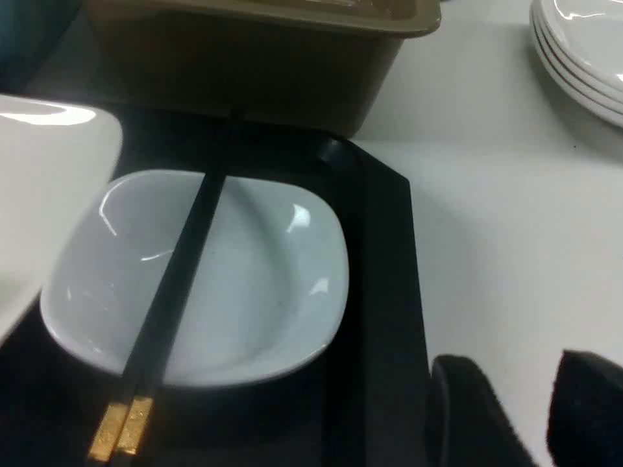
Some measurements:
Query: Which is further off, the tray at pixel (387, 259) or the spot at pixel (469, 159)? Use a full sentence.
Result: Measured from the camera, the farther of the tray at pixel (387, 259) and the spot at pixel (469, 159) is the spot at pixel (469, 159).
